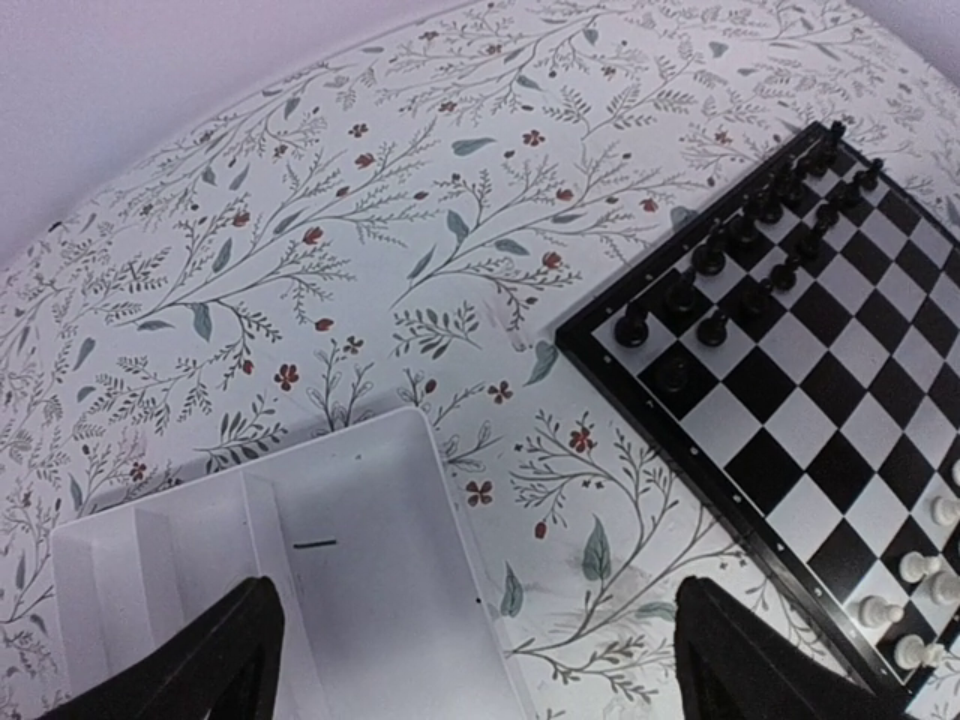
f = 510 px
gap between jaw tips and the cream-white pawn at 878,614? 8.6 inches
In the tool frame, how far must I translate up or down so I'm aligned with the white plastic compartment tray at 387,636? down 5.3 inches
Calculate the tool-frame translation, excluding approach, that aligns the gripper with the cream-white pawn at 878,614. right 7.5 inches, down 3.9 inches
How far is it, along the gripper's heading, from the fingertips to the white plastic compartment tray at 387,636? 3.1 inches
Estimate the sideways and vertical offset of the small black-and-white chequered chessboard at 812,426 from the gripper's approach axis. right 6.7 inches, down 1.6 inches
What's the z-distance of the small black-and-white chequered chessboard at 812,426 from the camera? 8.6 inches
